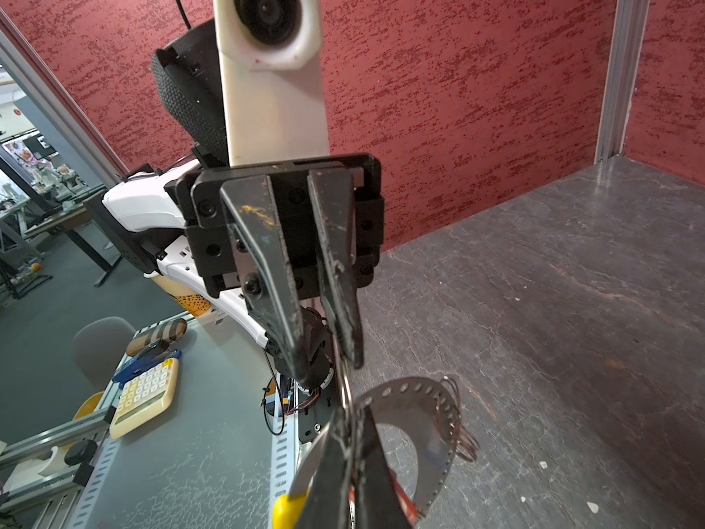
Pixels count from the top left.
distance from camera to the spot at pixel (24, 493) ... 54.5 centimetres.
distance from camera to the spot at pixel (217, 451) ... 49.6 centimetres.
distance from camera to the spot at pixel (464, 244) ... 64.6 centimetres.
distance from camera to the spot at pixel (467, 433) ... 38.4 centimetres.
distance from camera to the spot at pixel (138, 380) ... 64.5 centimetres.
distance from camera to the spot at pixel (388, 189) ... 69.7 centimetres.
